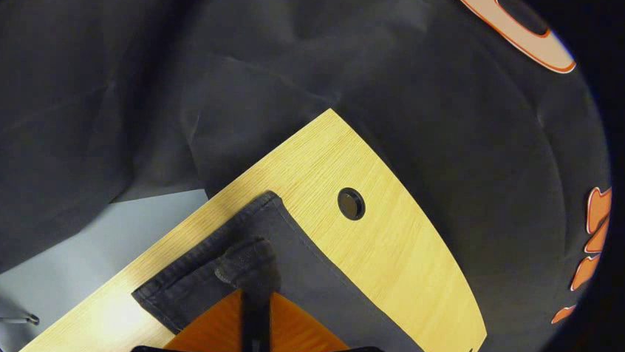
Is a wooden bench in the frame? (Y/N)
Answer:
Y
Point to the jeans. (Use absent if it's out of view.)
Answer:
(301, 267)
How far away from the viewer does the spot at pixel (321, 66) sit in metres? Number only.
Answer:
0.442
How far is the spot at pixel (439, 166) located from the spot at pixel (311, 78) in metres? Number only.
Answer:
0.332
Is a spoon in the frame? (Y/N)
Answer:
N
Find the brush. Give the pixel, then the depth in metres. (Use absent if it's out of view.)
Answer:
absent
